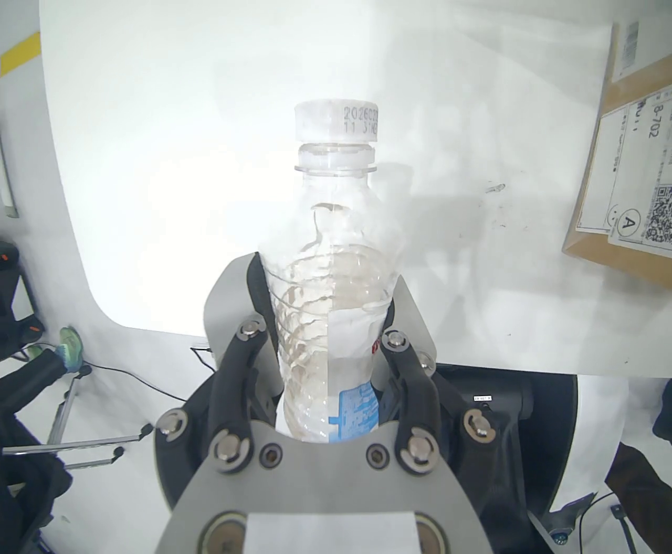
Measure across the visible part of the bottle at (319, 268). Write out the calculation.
True size: about 5.3 cm
Endpoints: (262, 260), (396, 279)
Apparent size = sqrt((396 - 262)^2 + (279 - 260)^2) = 135 px
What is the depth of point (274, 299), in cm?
10.2
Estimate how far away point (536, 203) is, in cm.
17.1
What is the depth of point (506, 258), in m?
0.186
